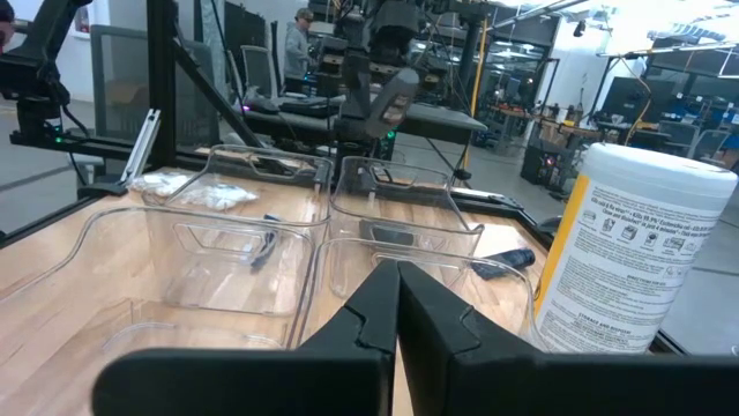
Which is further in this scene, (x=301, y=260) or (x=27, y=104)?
(x=27, y=104)

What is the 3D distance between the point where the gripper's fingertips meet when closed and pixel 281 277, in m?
0.25

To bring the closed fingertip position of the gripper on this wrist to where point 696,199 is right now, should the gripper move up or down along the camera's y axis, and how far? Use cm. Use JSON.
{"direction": "up", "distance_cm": 2.6}

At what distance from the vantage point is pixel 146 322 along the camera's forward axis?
12.97 inches

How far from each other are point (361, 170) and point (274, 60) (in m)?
3.02

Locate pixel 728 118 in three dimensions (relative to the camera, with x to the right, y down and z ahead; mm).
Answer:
(4611, -1157, 4743)

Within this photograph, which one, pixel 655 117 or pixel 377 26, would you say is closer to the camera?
pixel 377 26

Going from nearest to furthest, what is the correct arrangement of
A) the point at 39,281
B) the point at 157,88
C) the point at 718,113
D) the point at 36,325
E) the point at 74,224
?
the point at 36,325 → the point at 39,281 → the point at 74,224 → the point at 157,88 → the point at 718,113

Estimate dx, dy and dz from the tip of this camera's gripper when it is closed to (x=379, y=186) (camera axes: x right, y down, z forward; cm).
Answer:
(1.4, -6.4, 64.6)

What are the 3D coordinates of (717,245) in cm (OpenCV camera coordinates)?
(384.3, 39.9, 406.5)

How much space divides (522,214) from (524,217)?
19 mm

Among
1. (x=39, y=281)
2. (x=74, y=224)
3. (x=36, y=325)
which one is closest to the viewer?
(x=36, y=325)

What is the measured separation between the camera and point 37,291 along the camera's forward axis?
1.131 ft

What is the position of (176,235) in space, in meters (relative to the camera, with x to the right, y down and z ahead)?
(-0.165, 0.022, 0.322)

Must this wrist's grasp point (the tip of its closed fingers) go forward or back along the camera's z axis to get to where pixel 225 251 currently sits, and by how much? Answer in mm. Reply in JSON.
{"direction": "forward", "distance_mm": 220}

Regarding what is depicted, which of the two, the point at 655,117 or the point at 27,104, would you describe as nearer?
the point at 27,104

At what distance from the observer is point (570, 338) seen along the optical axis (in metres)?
0.34

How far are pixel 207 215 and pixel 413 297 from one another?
27.1 centimetres

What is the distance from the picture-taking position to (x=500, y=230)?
70.4cm

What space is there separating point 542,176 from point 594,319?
16.921ft

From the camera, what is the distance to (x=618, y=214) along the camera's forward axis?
301 mm

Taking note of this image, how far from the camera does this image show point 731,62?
464.0 cm

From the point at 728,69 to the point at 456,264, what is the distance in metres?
6.46

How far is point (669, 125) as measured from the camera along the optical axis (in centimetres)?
466.8

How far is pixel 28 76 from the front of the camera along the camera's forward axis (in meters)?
0.66

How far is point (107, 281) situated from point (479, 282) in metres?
0.43

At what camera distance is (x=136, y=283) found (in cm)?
37.9
